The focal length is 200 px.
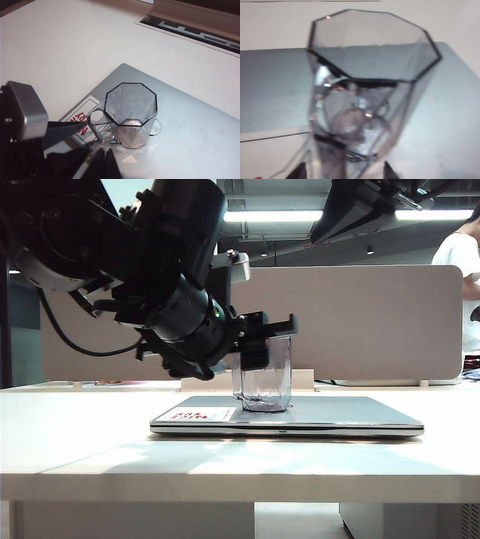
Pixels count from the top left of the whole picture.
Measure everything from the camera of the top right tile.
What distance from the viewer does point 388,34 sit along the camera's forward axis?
14.46 inches

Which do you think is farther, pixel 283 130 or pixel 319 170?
pixel 283 130

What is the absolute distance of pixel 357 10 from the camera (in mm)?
422

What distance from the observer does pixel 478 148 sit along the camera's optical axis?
195mm

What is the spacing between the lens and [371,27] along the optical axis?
0.382m

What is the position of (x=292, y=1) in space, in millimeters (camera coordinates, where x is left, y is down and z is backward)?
(144, -191, -433)

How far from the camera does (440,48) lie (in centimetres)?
31.9

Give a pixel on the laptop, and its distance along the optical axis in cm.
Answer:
[260,85], 22.4 cm

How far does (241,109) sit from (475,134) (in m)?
0.238

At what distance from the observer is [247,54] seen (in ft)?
0.849

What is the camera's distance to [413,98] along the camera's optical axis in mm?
231

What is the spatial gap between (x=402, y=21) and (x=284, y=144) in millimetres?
341

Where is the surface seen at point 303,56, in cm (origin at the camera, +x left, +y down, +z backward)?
(7.6, -4.5, -26.8)

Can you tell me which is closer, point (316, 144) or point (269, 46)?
point (316, 144)

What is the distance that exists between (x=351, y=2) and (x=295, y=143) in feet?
1.246

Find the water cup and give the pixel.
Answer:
(365,94)

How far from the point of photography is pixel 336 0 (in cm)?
45.7

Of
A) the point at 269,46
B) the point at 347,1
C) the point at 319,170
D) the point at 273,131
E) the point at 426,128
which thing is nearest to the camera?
the point at 319,170

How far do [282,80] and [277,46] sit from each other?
10.5 centimetres
